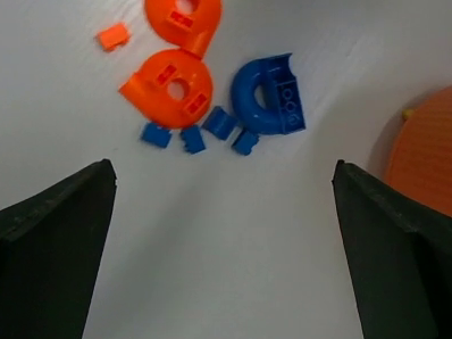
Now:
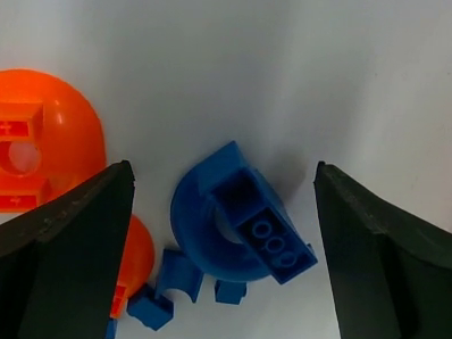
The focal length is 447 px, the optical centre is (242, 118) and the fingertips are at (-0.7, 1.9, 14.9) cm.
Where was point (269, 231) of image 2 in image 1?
[290, 96]
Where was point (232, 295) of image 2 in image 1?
[247, 143]
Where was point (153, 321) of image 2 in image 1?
[194, 146]
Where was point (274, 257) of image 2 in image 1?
[288, 115]
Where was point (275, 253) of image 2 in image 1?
[289, 112]
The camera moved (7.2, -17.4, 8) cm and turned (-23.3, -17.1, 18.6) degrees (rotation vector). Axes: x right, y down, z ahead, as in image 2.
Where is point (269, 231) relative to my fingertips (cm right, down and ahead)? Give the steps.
Match in image 1: (290, 96)
Lens distortion: small
Without the rotation = (290, 96) rotated by (23.3, 17.1, -18.6) degrees = (403, -153)
Shift in y = -153 - 231 = -384 px
Pixels from centre = -153 - 118 = -271 px
Depth = (focal length * move down - pixels from centre * move ahead) / shift = (447 * (-17.4) - (-271) * 8) / (-384) = (-7777.8 - (-2168)) / (-384) = -5609.8 / (-384) = 14.6 cm
Right of the camera = (x - centre x) * depth / focal length = (269 - 242) * 14.6 / 447 = 0.9 cm
Down from the camera = (y - centre y) * depth / focal length = (231 - 118) * 14.6 / 447 = 3.7 cm
Offset = (right, down, depth) - fingertips = (0.9, 3.7, 14.6) - (-0.7, 1.9, 14.9) = (1.6, 1.8, -0.3) cm
If I closed now, would that point be between the fingertips? yes
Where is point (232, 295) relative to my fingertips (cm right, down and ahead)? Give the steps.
Match in image 1: (247, 143)
Lens distortion: small
Without the rotation = (247, 143) rotated by (23.3, 17.1, -18.6) degrees = (366, -74)
Shift in y = -74 - 295 = -369 px
Pixels from centre = -74 - 118 = -192 px
Depth = (focal length * move down - pixels from centre * move ahead) / shift = (447 * (-17.4) - (-192) * 8) / (-369) = (-7777.8 - (-1536)) / (-369) = -6241.8 / (-369) = 16.9 cm
Right of the camera = (x - centre x) * depth / focal length = (232 - 242) * 16.9 / 447 = -0.4 cm
Down from the camera = (y - centre y) * depth / focal length = (295 - 118) * 16.9 / 447 = 6.7 cm
Offset = (right, down, depth) - fingertips = (-0.4, 6.7, 16.9) - (-0.7, 1.9, 14.9) = (0.3, 4.8, 2.0) cm
If I closed now, would that point be between the fingertips? no
